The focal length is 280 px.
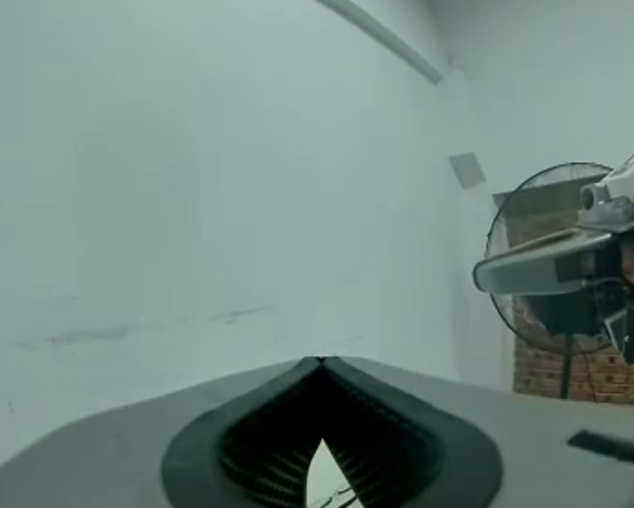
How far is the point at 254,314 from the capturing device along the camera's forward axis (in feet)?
2.078

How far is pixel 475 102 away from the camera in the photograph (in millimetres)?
1395

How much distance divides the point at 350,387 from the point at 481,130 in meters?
1.777

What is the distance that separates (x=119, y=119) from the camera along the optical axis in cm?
44.2

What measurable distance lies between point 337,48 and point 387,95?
0.305 meters

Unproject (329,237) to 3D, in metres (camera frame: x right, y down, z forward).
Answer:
(0.037, -0.047, 0.795)

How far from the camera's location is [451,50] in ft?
4.756

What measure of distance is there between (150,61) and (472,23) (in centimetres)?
195.9

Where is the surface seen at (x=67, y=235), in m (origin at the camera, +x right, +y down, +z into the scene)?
(-0.439, -0.022, 0.394)

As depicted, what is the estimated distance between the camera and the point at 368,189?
0.926 m

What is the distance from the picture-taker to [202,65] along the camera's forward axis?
0.551 m

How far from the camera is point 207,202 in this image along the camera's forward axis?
570 mm

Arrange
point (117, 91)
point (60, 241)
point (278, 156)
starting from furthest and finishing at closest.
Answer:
point (278, 156) > point (117, 91) > point (60, 241)

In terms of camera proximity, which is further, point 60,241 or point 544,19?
point 544,19

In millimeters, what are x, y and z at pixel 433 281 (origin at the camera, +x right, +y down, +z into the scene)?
(517, 130, 1196)

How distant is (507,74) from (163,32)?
1746mm

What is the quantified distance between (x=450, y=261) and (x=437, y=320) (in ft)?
1.035

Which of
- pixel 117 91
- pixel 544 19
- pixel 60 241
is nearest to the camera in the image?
pixel 60 241

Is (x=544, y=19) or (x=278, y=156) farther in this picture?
(x=544, y=19)

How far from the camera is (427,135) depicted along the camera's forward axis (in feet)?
4.162

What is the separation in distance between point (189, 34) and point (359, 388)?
0.792 meters

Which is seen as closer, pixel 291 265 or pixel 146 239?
pixel 146 239

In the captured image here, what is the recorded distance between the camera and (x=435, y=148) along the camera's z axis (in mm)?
1316
